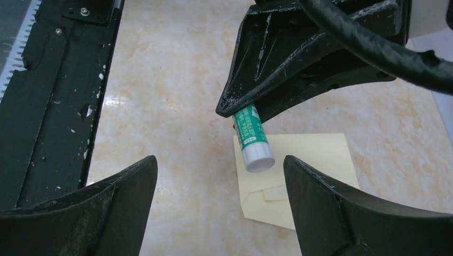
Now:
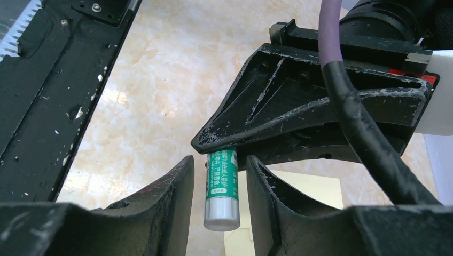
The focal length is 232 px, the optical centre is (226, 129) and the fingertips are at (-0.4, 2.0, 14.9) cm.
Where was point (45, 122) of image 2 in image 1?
[61, 124]
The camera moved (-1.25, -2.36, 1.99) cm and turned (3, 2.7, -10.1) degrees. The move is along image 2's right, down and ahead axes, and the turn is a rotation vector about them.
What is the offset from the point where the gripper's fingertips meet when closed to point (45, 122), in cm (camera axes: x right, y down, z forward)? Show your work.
Same point in image 1: (61, 124)
Lens distortion: small
Without the rotation = (61, 124) rotated by (-3, -2.7, 10.1) degrees = (47, 105)
Disparity in y = 105 - 122 = -17 px
Pixels from centre = 105 - 129 = -24 px
Depth = (focal length * move down - pixels from centre * move ahead) / disparity = (232 * (-2.36) - (-24) * 1.99) / (-17) = (-547.52 - (-47.76)) / (-17) = -499.76 / (-17) = 29.4 cm
Right of the camera ~ -23.4 cm
Down from the camera ~ -0.9 cm
Offset = (right, down, depth) - fingertips = (-23.4, -0.9, 29.4) - (-0.4, 2.0, 14.9) = (-23.0, -2.9, 14.5) cm
Between the fingers? no
